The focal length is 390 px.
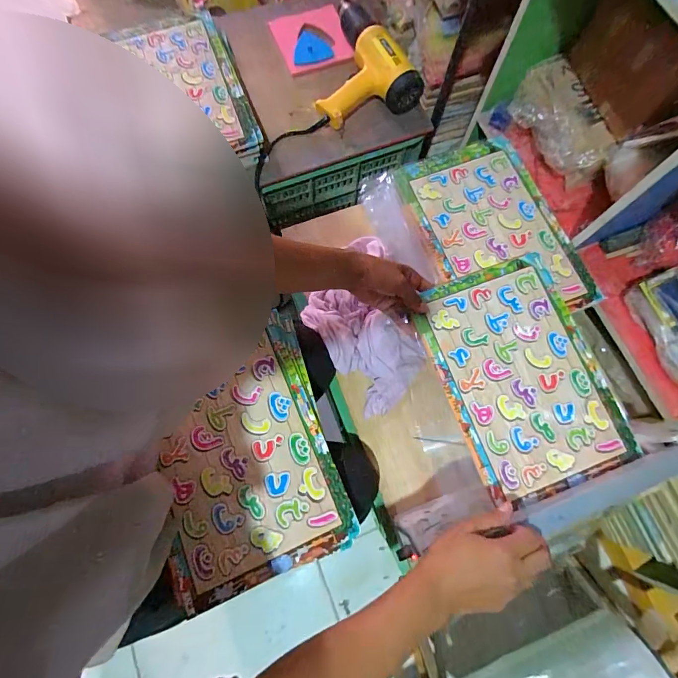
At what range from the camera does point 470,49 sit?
2.872ft

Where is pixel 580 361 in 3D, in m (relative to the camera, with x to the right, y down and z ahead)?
(0.327, 0.030, 0.521)

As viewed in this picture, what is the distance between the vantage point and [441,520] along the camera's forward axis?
1.628ft

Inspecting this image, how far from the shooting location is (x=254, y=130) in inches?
25.72

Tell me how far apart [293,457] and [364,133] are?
613 millimetres

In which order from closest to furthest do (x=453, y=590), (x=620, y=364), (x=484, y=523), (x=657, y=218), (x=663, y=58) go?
(x=453, y=590)
(x=484, y=523)
(x=663, y=58)
(x=657, y=218)
(x=620, y=364)

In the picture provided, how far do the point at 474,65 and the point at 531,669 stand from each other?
1205 mm

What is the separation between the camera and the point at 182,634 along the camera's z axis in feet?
2.40

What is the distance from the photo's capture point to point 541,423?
1.645 ft

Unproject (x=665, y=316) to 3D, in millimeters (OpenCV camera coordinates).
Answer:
(468, -32, 552)

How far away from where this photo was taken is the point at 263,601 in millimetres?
787

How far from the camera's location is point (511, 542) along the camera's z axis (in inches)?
15.41

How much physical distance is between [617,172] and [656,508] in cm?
52.9

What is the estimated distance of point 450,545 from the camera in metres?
0.40

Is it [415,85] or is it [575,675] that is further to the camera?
[415,85]

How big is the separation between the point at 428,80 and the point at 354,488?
3.030 feet

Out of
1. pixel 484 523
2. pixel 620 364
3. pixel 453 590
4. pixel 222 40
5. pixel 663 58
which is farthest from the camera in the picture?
pixel 222 40

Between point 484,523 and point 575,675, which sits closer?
point 484,523

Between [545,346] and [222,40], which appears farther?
[222,40]

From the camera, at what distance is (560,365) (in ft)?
1.70

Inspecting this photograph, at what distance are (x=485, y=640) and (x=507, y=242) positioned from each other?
0.78m

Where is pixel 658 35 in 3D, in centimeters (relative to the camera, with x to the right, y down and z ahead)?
(39.8, -37.8, 48.0)

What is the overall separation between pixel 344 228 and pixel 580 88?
430 millimetres
